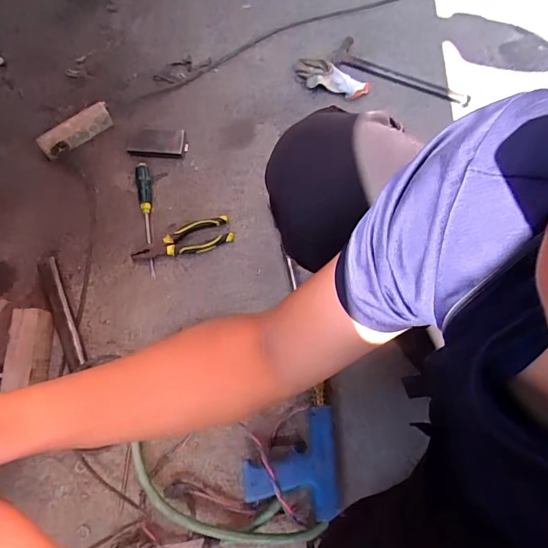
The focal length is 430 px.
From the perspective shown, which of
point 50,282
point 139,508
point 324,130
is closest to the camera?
point 324,130

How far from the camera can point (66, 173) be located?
89.9 centimetres

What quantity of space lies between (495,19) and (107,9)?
2.999 ft

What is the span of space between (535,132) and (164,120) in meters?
0.792

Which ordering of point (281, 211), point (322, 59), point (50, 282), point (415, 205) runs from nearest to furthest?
point (415, 205) < point (281, 211) < point (50, 282) < point (322, 59)

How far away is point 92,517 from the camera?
27.75 inches

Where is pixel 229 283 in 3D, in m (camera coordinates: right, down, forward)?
(-0.085, 0.018, 0.826)

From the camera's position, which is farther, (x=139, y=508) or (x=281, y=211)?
(x=139, y=508)

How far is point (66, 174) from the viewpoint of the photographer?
2.948 feet

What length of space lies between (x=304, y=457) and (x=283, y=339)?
399 mm

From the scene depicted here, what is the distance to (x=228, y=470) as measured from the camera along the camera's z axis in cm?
73.0

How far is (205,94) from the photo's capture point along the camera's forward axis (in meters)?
0.934

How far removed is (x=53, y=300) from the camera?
80.8 cm

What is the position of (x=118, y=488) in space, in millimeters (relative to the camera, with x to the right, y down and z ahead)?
(-257, 353, 709)

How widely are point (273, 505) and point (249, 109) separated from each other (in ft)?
2.535

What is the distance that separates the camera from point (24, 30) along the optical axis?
99.8 centimetres

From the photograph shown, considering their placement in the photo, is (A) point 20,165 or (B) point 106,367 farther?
(A) point 20,165

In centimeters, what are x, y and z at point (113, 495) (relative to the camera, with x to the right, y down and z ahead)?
(-26.4, 36.4, 70.9)

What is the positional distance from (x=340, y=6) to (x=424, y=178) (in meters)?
0.897

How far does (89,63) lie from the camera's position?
38.66 inches

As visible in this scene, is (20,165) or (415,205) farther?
(20,165)

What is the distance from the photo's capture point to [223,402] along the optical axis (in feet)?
1.263

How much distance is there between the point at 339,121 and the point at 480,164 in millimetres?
216
